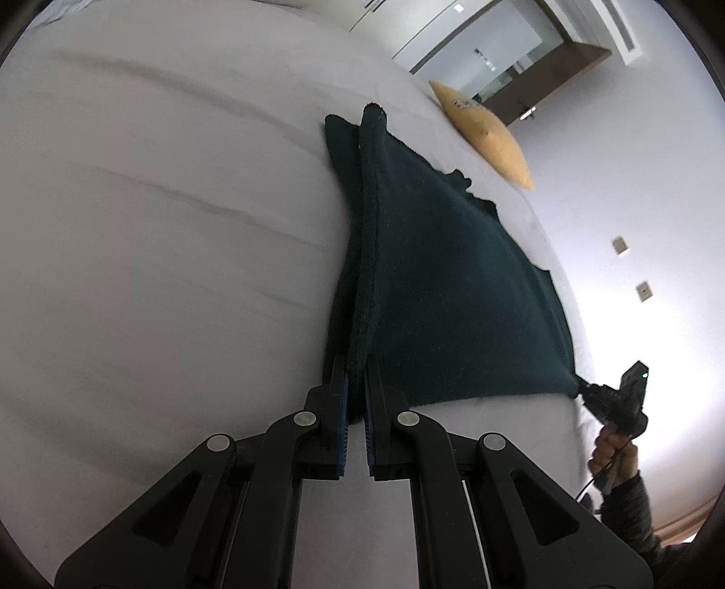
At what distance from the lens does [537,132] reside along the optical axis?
71.30 inches

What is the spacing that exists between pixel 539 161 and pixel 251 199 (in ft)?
8.361

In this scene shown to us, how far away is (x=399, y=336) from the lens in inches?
6.27

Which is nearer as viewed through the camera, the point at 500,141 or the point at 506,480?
the point at 506,480

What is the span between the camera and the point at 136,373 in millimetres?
73

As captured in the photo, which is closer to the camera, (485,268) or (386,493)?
(386,493)

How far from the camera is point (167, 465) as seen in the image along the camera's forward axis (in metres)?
0.065

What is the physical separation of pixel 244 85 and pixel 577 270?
2.067m

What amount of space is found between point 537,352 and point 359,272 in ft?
0.791

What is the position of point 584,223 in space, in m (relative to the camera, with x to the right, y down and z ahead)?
(1.637, -0.492, 1.447)

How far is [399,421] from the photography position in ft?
0.246

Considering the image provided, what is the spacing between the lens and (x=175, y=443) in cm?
7.1

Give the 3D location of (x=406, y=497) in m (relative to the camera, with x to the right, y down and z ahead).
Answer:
(0.026, 0.101, 0.110)

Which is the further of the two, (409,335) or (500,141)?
(500,141)

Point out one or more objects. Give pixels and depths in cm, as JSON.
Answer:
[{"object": "white bed sheet", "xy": [159, 227], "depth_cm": 10.2}]

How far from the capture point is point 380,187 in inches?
7.99

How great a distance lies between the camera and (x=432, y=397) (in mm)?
161

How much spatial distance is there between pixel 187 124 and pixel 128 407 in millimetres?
170
